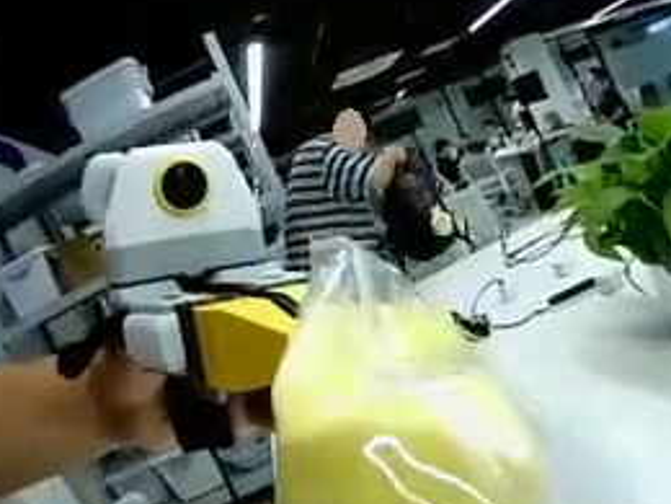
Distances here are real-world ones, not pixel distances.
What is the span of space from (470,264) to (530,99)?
4145 mm

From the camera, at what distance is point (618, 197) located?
1.987 feet

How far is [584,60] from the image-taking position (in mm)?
4964

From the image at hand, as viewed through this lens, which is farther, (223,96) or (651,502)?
(223,96)

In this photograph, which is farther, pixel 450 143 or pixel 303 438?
pixel 450 143

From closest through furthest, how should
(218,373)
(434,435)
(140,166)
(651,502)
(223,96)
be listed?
(434,435) → (218,373) → (140,166) → (651,502) → (223,96)

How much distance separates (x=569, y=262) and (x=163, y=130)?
6.138 feet

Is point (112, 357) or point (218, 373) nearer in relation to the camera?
point (218, 373)

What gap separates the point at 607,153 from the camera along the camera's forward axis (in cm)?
62.0

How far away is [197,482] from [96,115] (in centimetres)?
172.7

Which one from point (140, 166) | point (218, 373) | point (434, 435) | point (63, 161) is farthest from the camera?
point (63, 161)

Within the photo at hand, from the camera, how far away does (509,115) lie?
5236 millimetres

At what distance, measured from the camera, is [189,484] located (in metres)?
2.28

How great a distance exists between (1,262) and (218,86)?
157.2cm

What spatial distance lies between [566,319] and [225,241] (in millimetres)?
837

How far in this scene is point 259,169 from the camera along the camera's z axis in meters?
2.13

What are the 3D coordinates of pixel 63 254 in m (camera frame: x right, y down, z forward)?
(-1.156, -0.002, 2.108)

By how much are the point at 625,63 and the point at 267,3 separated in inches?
142.95

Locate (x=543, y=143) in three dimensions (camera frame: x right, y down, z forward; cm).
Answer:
(209.7, -112.6, 517.8)

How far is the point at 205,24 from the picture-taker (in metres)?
3.73

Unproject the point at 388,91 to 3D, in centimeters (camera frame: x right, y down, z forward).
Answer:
(54.3, -168.3, 551.8)

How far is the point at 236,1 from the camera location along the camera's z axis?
3602mm

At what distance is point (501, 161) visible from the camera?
208.09 inches
